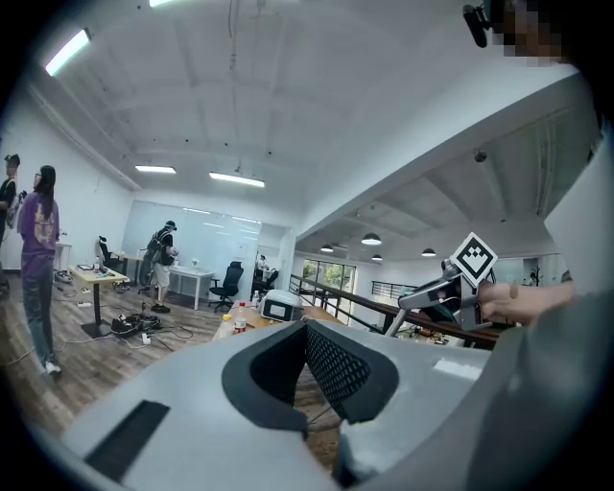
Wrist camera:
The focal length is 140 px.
Would you say pixel x=282, y=148 sits under 20 feet away from the camera? Yes
What's the distance from my viewpoint to pixel x=286, y=192? About 14.2 feet
Distance of pixel x=440, y=246 relative to pixel x=213, y=245? About 26.7 feet
Pixel x=440, y=246 and pixel x=213, y=245: which one is nearer to the camera? Pixel x=213, y=245
What's the depth of pixel x=337, y=160 in this frame? About 7.8 feet
If you measured from the camera, would pixel x=381, y=215 or pixel x=218, y=200 be closer? Pixel x=218, y=200
